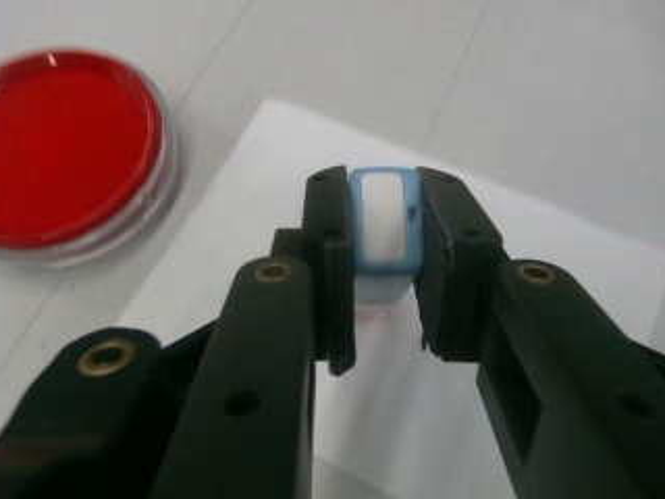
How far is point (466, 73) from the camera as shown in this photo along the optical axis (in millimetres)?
174

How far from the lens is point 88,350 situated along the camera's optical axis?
0.211 feet

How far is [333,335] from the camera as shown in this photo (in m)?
0.092

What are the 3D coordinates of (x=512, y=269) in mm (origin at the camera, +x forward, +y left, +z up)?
(80, -32, -4)

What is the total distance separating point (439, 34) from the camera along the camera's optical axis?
0.593 feet

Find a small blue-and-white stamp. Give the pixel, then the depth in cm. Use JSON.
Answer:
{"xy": [385, 221], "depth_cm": 10.4}

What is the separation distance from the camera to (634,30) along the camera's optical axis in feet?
0.587

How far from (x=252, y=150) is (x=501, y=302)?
11.4cm

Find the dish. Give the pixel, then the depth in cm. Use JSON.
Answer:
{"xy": [42, 150], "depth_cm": 15.4}

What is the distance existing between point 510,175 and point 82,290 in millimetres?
150

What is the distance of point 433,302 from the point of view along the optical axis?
9.4 cm

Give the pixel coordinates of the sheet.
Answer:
[551, 258]

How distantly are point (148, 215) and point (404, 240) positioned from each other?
0.312 feet

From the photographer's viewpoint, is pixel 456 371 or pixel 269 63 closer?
pixel 456 371

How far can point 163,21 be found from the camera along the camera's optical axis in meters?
0.187

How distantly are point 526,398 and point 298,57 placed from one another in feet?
0.501

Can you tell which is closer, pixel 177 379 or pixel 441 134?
pixel 177 379

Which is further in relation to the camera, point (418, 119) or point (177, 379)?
point (418, 119)

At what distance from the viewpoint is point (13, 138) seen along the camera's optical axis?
15.6cm

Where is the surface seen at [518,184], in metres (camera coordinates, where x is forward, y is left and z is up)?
(0.157, -0.066, 0.023)
